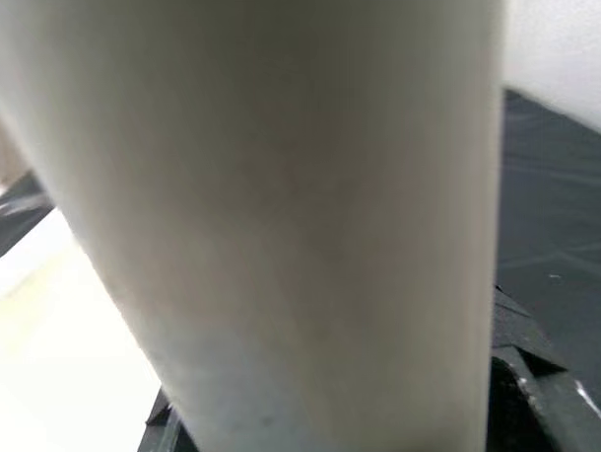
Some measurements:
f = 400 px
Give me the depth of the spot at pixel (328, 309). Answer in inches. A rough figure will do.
2
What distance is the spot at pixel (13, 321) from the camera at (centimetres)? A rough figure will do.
28
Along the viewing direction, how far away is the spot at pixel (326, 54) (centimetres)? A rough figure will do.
4
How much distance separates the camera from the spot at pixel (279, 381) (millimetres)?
57
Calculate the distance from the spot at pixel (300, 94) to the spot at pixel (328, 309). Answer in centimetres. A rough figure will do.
3
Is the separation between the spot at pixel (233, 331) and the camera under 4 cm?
no
